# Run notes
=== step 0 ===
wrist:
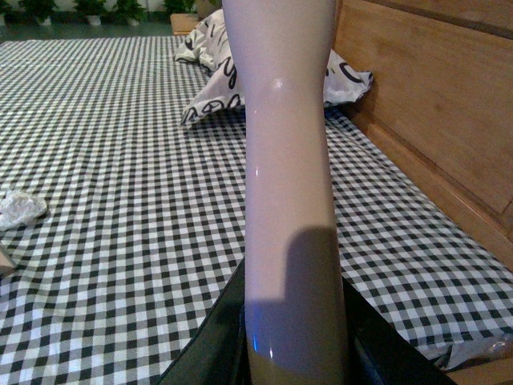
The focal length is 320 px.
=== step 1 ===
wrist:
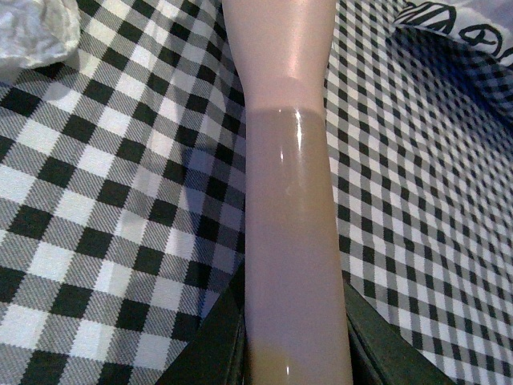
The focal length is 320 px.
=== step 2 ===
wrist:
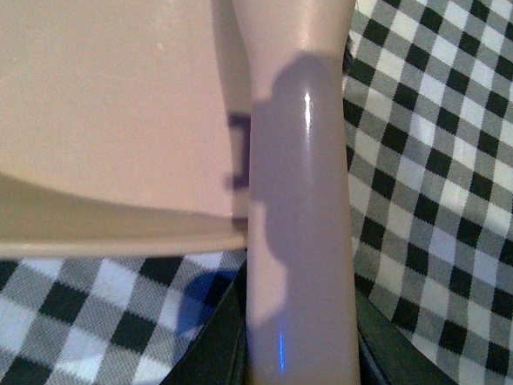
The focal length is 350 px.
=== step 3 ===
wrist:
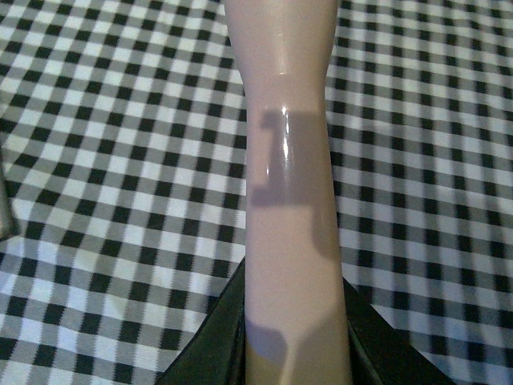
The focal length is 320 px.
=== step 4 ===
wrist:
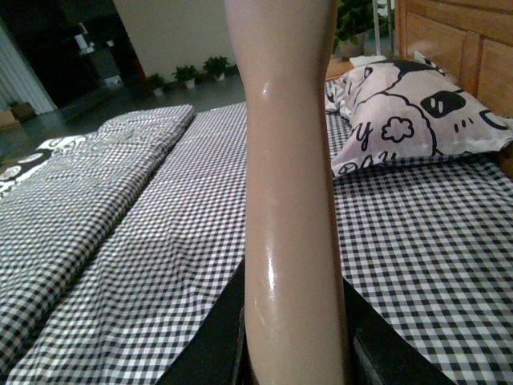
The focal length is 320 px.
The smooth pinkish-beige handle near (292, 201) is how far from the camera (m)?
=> About 0.079 m.
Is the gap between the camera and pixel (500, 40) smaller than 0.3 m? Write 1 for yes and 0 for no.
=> 0
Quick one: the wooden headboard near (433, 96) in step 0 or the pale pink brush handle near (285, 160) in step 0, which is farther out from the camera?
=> The wooden headboard.
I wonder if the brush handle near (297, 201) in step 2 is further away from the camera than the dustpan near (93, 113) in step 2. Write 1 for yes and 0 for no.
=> 0
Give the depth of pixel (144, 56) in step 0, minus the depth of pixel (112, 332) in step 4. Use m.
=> 0.507 m.
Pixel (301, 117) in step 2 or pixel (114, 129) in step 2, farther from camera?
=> Pixel (114, 129) in step 2.
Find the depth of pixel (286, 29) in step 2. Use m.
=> About 0.088 m.
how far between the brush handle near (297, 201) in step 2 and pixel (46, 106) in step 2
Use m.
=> About 0.096 m.
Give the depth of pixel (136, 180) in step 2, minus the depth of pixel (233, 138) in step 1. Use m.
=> -0.041 m.
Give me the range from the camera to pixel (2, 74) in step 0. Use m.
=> About 0.921 m.
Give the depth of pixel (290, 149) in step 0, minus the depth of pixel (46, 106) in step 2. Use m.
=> -0.037 m.
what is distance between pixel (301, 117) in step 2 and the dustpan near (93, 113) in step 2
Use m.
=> About 0.078 m.
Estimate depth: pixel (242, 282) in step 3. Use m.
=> About 0.084 m.
